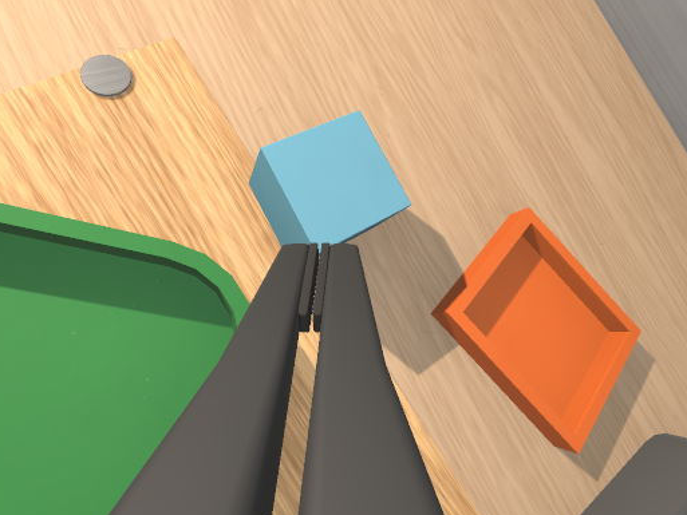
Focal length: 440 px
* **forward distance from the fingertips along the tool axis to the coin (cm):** 13.0
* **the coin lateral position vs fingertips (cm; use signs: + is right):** -11.2
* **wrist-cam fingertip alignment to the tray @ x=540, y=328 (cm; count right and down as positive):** [+11.2, +13.2]
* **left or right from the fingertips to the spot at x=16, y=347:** left
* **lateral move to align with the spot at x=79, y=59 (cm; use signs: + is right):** -12.6
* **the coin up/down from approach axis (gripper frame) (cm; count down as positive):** -0.7
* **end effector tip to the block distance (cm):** 8.3
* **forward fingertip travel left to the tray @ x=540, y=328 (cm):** 10.0
